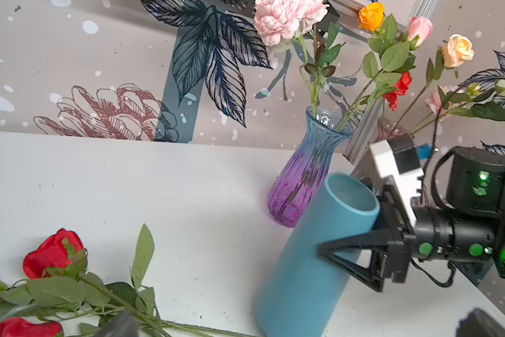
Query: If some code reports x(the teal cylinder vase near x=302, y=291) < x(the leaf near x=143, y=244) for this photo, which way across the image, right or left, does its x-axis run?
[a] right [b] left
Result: [b] left
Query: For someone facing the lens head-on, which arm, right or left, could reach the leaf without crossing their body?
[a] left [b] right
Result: [b] right
